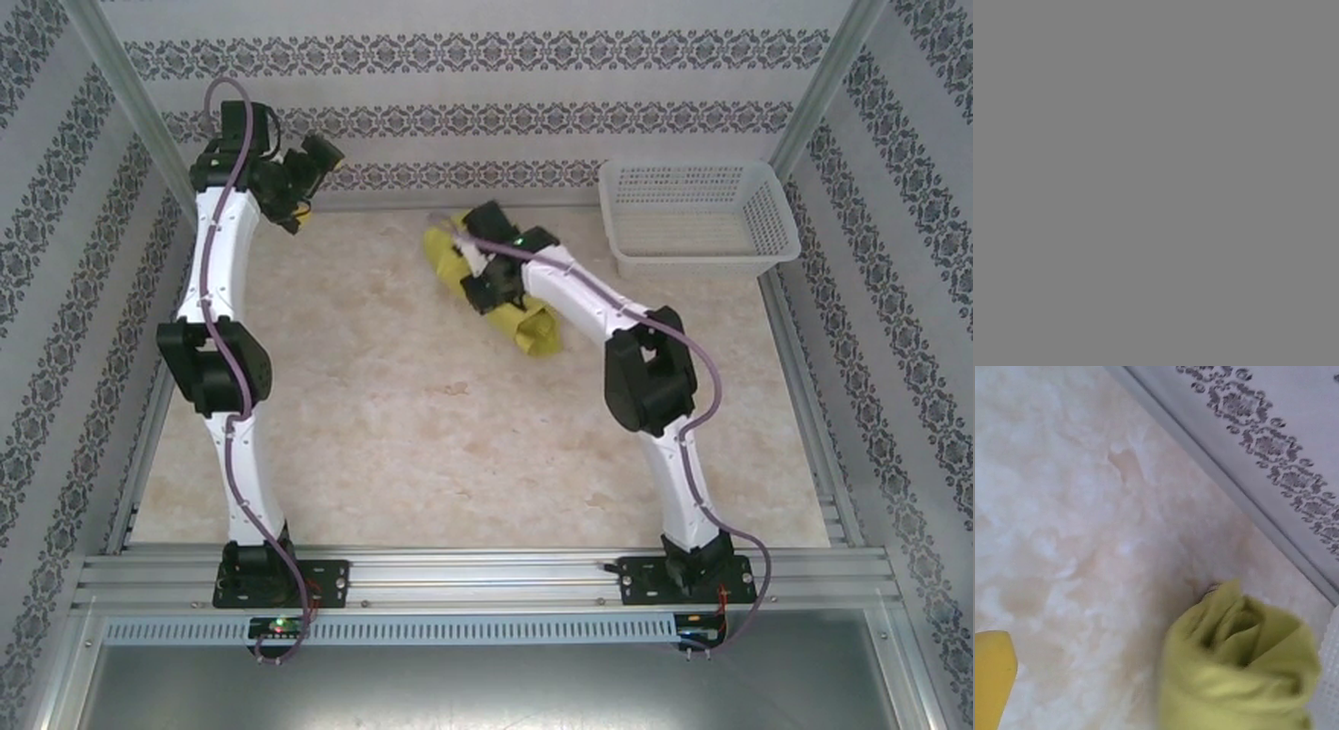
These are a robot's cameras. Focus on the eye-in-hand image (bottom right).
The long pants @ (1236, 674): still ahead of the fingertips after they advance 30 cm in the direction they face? No.
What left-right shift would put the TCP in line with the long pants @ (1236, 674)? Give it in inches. Right: 1.2 in.
